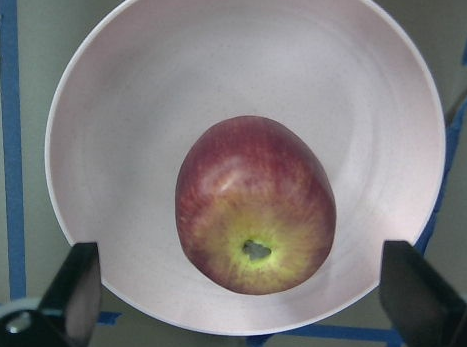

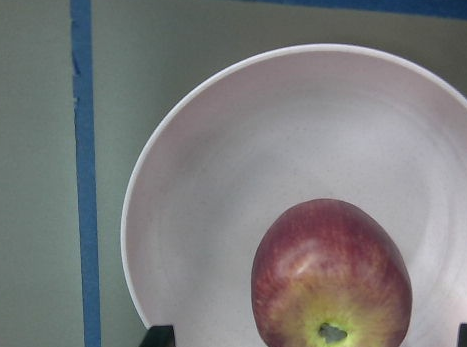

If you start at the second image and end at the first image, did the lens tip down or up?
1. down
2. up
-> 1
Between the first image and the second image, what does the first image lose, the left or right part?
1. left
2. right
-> 1
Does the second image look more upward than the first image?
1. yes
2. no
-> 1
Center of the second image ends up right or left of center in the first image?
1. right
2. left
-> 2
